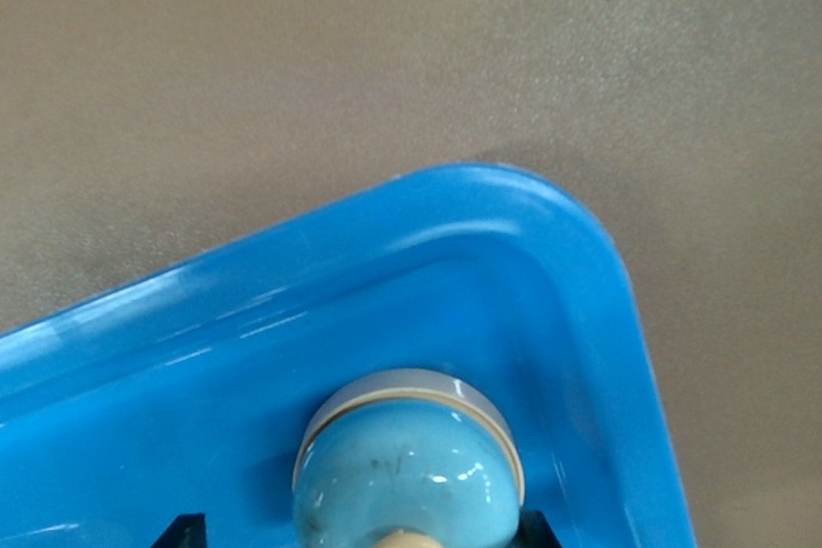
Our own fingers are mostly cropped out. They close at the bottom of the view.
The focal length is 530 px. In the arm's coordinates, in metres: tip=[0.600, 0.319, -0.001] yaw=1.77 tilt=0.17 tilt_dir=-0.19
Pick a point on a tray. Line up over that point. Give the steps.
Tray: at (155, 402)
Going straight down, the gripper lands at: (360, 522)
Offset right in the picture ≈ -0.060 m
Offset up in the picture ≈ 0.040 m
Picture right, in the arm's axes = (cos(yaw), sin(yaw)) = (cos(1.77), sin(1.77)) = (-0.198, 0.980)
Picture up, in the arm's axes = (-sin(yaw), cos(yaw)) = (-0.980, -0.198)
Move = offset right × picture right + offset up × picture up = -0.060 × (-0.198, 0.980) + 0.040 × (-0.980, -0.198) = (-0.027, -0.067) m
New position = tip + move = (0.600, 0.319) + (-0.027, -0.067) = (0.573, 0.252) m
Length of the move = √((-0.027)² + (-0.067)²) = 0.072 m
Lined up to begin with (within 0.02 m)? 0.072 ≥ 0.02, so no
